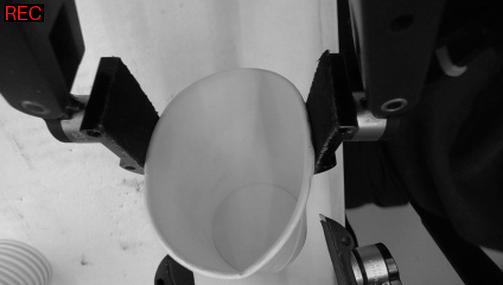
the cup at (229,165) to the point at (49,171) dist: 7.5 in
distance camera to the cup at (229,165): 5.5 in
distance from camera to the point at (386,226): 40.1 in
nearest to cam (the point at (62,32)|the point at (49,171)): The point at (62,32)
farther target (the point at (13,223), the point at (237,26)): The point at (13,223)
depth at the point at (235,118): 4.7 in
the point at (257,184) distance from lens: 6.0 in
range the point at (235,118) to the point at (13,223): 10.7 in
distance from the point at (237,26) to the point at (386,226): 42.4 in
